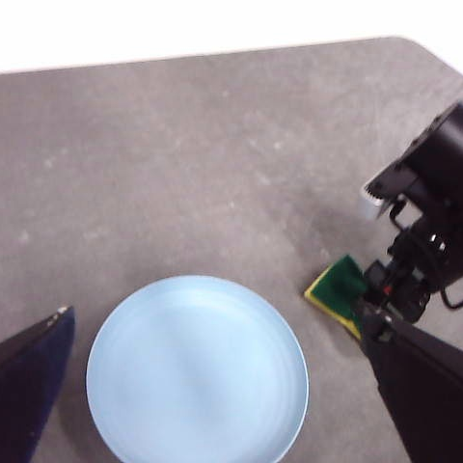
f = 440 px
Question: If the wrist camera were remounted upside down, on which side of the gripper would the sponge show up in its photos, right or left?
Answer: Left.

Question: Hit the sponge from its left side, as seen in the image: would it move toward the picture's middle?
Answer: No.

